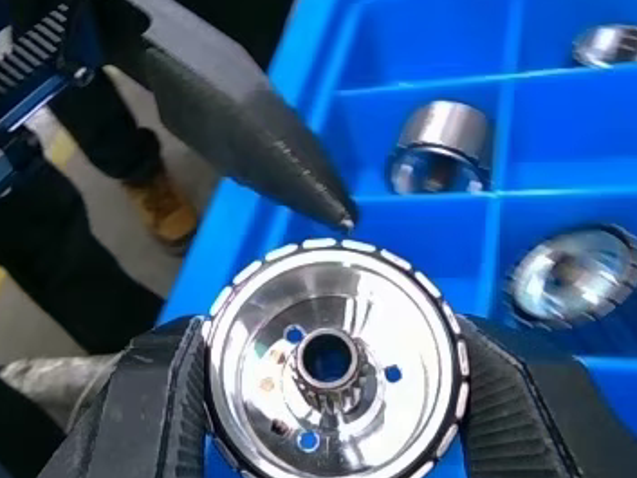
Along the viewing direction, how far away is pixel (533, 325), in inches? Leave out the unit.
6.9
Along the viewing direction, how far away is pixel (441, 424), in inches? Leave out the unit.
3.6
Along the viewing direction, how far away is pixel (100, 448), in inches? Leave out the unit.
2.6
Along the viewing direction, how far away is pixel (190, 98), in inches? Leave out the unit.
5.1
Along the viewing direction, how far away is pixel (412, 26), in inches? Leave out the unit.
10.2
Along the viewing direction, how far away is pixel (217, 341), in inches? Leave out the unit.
3.8
